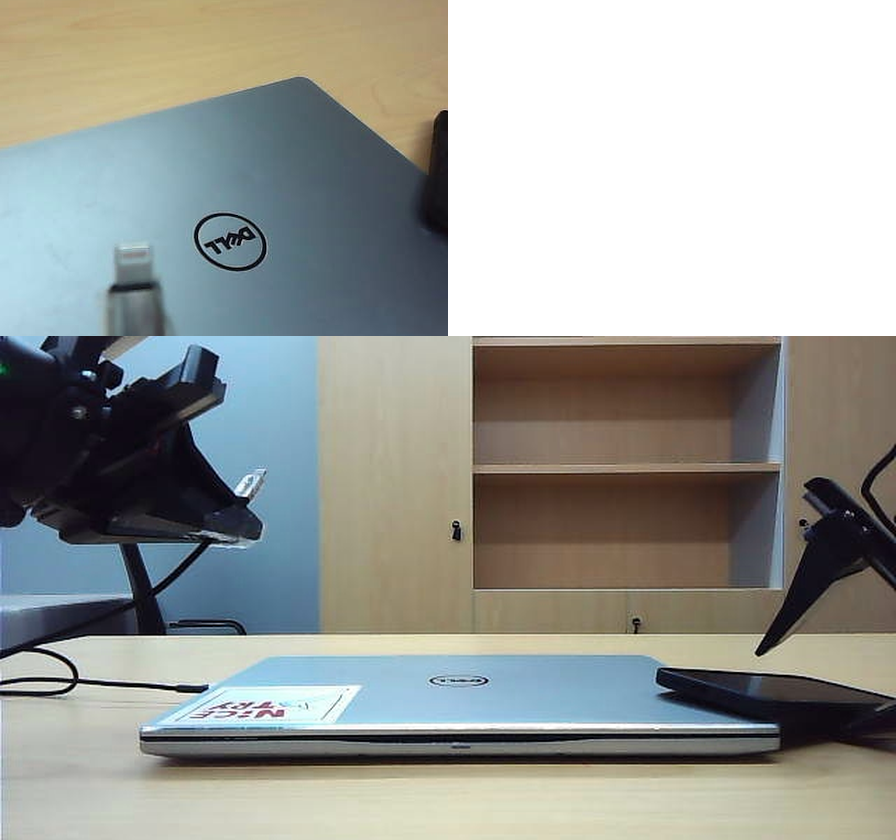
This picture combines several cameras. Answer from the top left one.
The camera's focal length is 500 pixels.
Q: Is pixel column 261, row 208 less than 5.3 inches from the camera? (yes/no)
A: no
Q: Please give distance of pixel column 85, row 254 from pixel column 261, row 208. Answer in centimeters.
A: 10.6 centimeters
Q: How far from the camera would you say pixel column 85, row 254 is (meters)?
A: 0.242 meters
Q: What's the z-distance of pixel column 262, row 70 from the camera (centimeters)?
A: 45.6 centimeters
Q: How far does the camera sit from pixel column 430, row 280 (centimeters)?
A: 28.1 centimeters
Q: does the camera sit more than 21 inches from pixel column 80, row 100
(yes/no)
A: no
